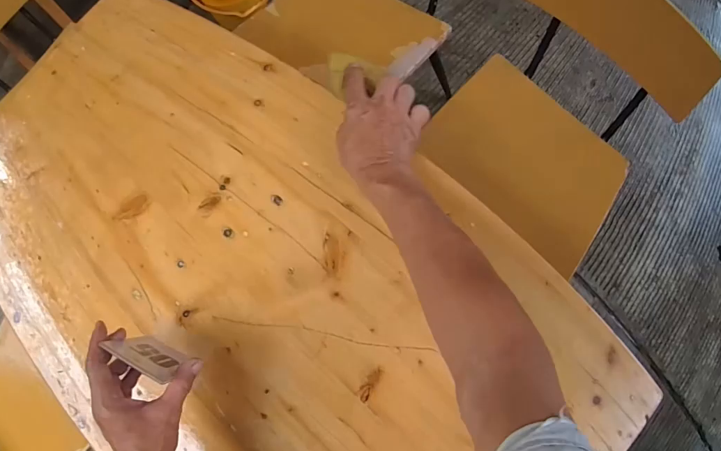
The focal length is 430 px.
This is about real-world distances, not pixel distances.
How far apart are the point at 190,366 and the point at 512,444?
0.302 metres

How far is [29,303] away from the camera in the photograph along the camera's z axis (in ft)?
1.658

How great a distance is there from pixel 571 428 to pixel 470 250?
17.9 cm

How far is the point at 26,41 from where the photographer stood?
1.363 m

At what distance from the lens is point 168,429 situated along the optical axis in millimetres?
339

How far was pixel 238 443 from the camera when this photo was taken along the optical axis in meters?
0.450

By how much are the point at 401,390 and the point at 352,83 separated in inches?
14.94

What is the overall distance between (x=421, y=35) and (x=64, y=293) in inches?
39.41

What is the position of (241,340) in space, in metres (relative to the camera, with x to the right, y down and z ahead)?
(-0.140, 0.137, 0.484)

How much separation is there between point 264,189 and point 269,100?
13.7 cm

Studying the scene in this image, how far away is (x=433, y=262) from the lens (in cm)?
37.6

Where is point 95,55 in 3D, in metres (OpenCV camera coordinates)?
(-0.466, -0.336, 0.641)

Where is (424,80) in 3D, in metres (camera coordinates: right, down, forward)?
(0.231, -0.492, 1.397)

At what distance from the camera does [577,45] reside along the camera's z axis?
145.1 centimetres

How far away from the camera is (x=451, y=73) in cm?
142.4

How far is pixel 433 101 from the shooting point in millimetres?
1421

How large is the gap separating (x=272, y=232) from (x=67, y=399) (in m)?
0.381

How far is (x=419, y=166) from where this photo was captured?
541 mm
